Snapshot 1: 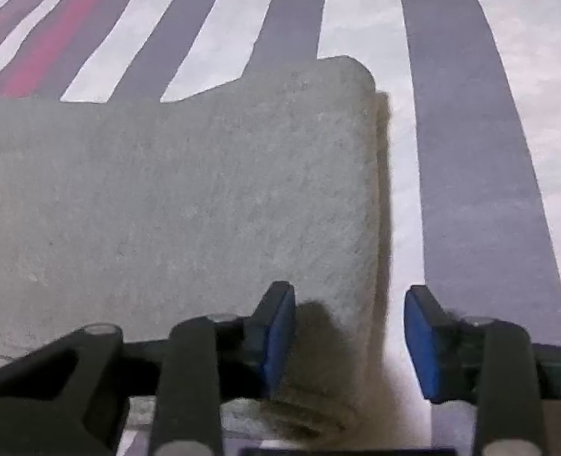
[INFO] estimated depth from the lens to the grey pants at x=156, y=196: 21.7 cm
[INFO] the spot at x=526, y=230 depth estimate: 17.9 cm
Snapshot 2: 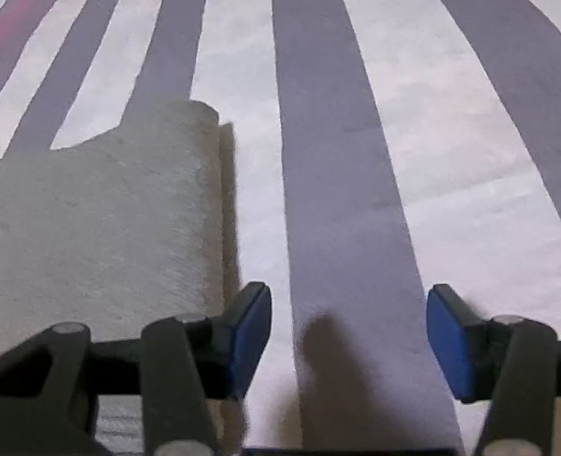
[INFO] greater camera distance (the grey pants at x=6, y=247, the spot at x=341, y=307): the grey pants at x=6, y=247
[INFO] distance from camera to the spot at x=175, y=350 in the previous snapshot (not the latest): 8.8 cm
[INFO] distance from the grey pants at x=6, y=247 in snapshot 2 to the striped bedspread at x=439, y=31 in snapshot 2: 25.0 cm
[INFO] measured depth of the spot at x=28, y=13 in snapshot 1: 59.9 cm
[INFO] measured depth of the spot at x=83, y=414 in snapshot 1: 6.8 cm
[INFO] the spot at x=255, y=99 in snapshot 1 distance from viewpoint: 23.1 cm
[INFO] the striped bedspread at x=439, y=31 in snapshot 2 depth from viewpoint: 26.6 cm
